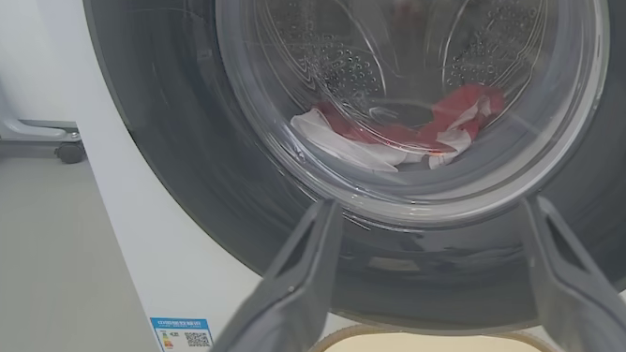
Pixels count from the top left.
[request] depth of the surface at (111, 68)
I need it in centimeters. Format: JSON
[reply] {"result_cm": 34.8}
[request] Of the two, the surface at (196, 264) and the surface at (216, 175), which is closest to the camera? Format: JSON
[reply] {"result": "surface at (216, 175)"}
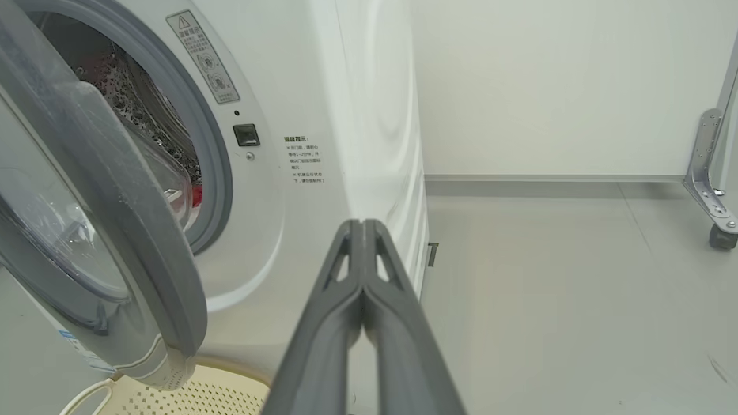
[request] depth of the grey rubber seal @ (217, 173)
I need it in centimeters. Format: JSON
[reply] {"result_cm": 36.8}
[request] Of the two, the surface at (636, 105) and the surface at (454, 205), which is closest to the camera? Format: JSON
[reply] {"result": "surface at (636, 105)"}
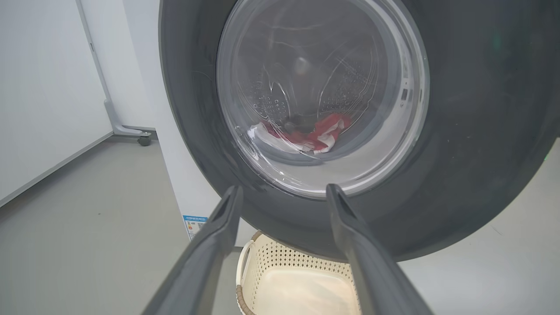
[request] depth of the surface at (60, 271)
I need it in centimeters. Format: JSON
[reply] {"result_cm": 39.5}
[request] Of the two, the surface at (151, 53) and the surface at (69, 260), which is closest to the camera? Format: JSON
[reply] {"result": "surface at (151, 53)"}
